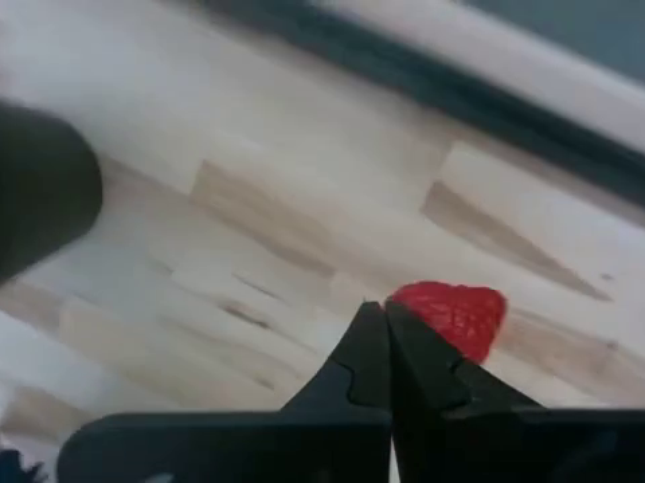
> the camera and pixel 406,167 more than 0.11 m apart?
yes
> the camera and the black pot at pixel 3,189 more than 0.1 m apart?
yes
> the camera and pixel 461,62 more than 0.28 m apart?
no
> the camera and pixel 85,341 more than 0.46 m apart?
no
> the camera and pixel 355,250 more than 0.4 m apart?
no
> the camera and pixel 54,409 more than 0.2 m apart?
yes
